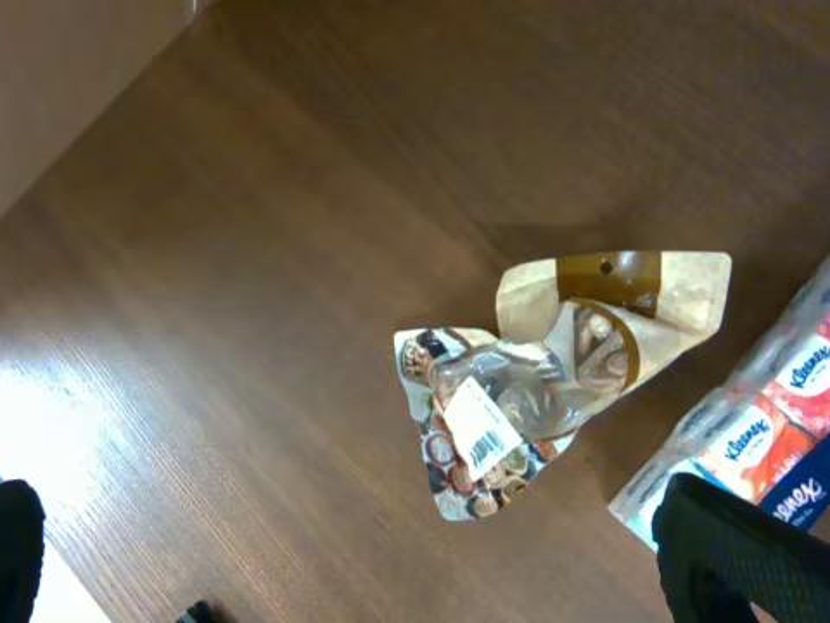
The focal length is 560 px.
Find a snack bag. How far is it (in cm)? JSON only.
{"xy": [606, 317], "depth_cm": 34.9}
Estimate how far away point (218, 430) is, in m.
0.421
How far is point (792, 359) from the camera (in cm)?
31.6
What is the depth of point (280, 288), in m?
0.435
